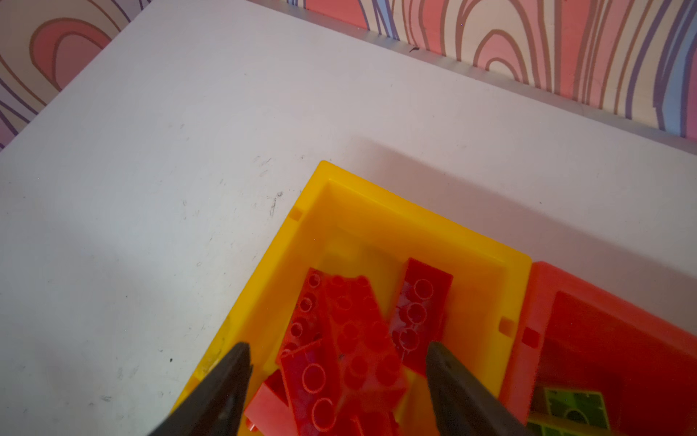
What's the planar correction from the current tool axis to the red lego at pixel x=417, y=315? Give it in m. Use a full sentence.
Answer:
To line the gripper up with the red lego at pixel x=417, y=315 in its own frame, it should move 0.056m right and 0.042m down.
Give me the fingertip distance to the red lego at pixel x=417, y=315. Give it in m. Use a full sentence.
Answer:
The separation between the fingertips and the red lego at pixel x=417, y=315 measures 0.090m.
